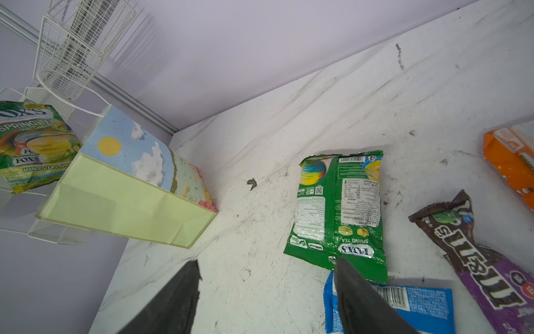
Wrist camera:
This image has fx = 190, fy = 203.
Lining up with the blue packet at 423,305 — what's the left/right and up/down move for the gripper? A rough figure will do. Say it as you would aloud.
sixteen centimetres right, then twelve centimetres down
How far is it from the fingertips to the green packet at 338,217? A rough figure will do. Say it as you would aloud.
twenty centimetres
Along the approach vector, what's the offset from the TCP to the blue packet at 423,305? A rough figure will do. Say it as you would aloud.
four centimetres
